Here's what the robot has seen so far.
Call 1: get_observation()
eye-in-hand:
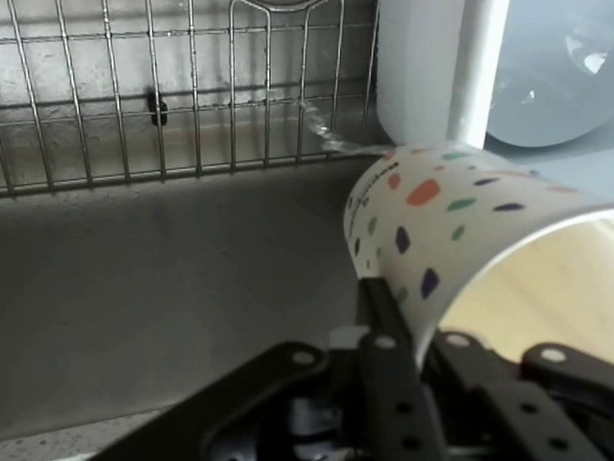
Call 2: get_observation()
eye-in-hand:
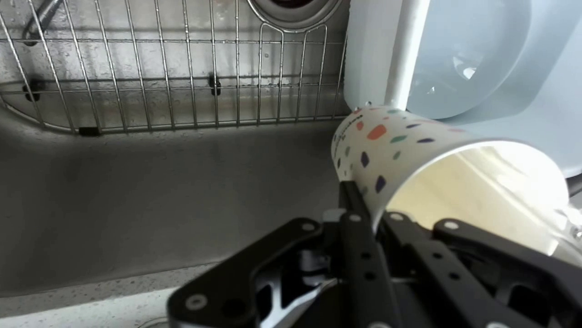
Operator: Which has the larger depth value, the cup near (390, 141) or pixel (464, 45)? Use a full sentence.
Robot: Between the cup near (390, 141) and pixel (464, 45), the one lying at greater depth is pixel (464, 45).
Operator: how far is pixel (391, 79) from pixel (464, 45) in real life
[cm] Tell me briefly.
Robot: As the crow flies, pixel (464, 45) to pixel (391, 79) is 23.9 cm.
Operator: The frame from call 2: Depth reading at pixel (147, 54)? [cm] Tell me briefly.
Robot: Pixel (147, 54) lies at roughly 37.6 cm from the camera.
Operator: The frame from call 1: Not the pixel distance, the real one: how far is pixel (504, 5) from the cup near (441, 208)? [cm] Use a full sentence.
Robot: The vector from pixel (504, 5) to the cup near (441, 208) has a length of 13.7 cm.
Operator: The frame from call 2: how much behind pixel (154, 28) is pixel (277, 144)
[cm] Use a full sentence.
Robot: The camera's distance to pixel (277, 144) is greater than its distance to pixel (154, 28) by 8.3 cm.
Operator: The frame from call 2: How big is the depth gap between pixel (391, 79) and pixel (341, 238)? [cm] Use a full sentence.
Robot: The depth offset of pixel (391, 79) relative to pixel (341, 238) is 15.7 cm.
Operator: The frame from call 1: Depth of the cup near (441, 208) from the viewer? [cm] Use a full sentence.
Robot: The cup near (441, 208) has a depth from the camera of 16.0 cm.
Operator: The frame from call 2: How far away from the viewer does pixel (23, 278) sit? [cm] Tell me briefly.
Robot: In camera coordinates, pixel (23, 278) has a depth of 26.0 cm.
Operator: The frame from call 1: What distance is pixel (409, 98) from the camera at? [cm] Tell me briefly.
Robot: The z-distance from the camera to pixel (409, 98) is 38.3 cm.
